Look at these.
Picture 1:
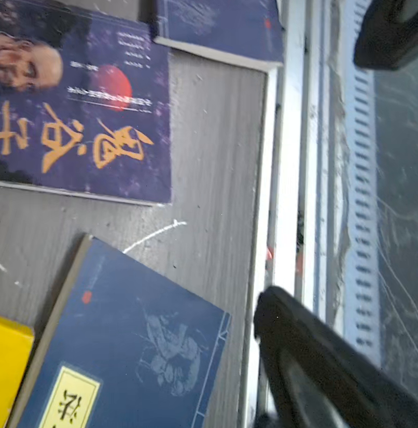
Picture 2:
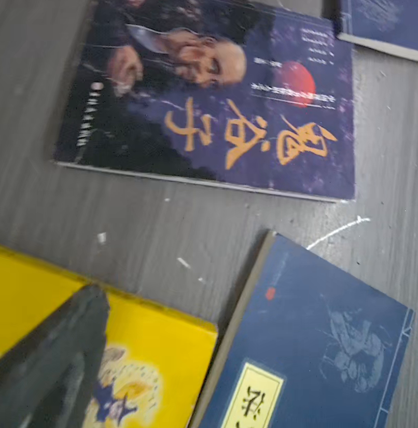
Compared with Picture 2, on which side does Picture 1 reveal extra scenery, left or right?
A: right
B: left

A

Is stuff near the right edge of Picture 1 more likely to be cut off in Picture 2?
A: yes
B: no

A

